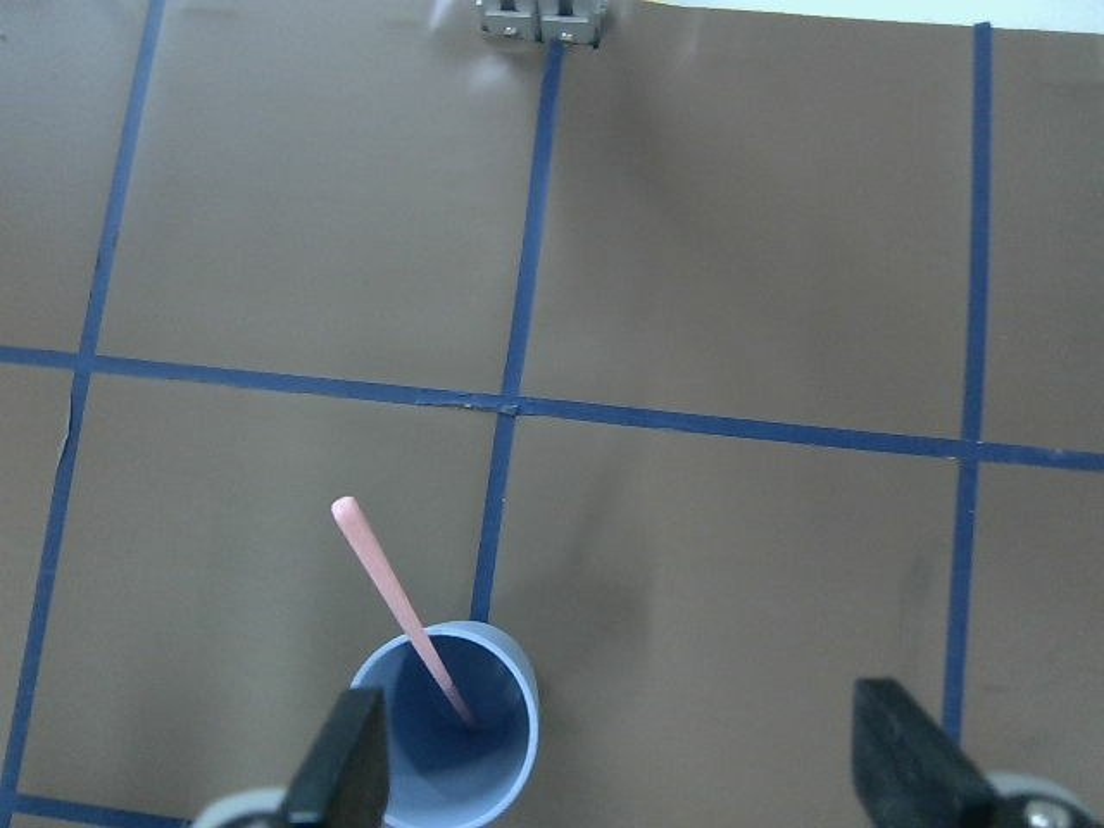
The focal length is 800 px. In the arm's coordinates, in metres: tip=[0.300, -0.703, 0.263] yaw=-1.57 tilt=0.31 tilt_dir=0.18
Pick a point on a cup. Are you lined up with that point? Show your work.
Cup: at (457, 775)
Where the gripper would land: (611, 624)
Error right in the picture ≈ -0.072 m
Error up in the picture ≈ -0.062 m
Picture right, in the arm's axes = (cos(yaw), sin(yaw)) = (cos(-1.57), sin(-1.57)) = (0.001, -1.000)
Picture up, in the arm's axes = (-sin(yaw), cos(yaw)) = (1.000, 0.001)
Move = error right * picture right + error up * picture up = -0.072 * (0.001, -1.000) + (-0.062) * (1.000, 0.001) = (-0.062, 0.072) m
New position = tip + move = (0.300, -0.703) + (-0.062, 0.072) = (0.238, -0.631) m
Length of the move = sqrt((-0.062)^2 + 0.072^2) = 0.095 m
Lined up (within 0.02 m)? 0.095 >= 0.02, so no
